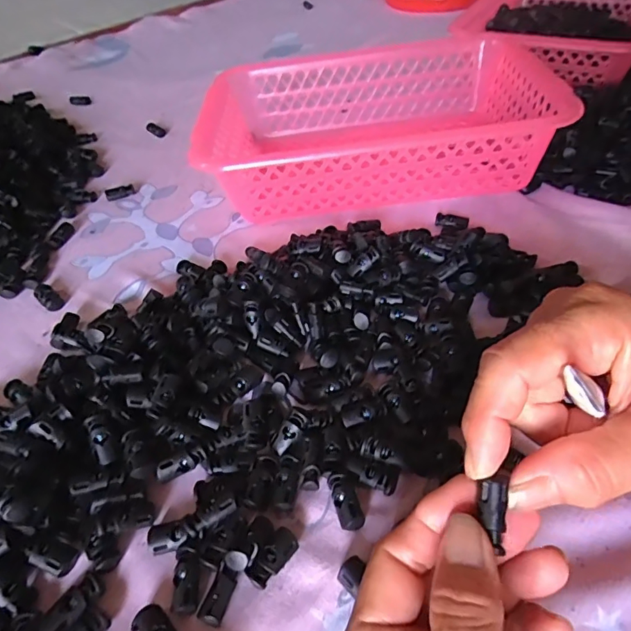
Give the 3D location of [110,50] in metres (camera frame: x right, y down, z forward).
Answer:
(-0.330, -0.426, 0.748)

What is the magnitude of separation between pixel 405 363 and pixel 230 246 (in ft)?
0.620

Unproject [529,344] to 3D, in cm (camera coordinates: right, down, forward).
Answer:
(7.8, 1.1, 17.1)

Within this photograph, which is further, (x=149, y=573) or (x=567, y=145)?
(x=567, y=145)

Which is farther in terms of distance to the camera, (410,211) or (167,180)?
(167,180)

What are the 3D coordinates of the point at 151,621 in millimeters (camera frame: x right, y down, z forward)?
(-73, 136, 214)

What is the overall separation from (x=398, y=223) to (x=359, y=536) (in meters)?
0.265

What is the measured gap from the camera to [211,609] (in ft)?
0.692

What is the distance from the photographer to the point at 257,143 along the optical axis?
0.513m

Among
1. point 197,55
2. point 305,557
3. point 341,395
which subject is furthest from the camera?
point 197,55

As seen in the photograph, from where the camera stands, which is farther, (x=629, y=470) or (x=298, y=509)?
(x=298, y=509)

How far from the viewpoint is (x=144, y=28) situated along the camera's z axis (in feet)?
2.690

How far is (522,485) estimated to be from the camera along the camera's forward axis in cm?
17.1

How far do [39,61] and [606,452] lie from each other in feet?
2.866

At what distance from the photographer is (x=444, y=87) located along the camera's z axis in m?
0.489

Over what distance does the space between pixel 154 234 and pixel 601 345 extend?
14.30 inches

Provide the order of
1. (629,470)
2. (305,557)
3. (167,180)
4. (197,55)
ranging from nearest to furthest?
(629,470)
(305,557)
(167,180)
(197,55)

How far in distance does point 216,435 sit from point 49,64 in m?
0.704

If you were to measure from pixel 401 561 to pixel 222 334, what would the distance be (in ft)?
0.583

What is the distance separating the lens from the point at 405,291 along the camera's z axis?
1.122 ft

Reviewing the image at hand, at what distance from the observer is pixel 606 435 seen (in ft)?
0.550

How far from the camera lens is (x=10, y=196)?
1.381 feet

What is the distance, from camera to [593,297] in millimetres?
174
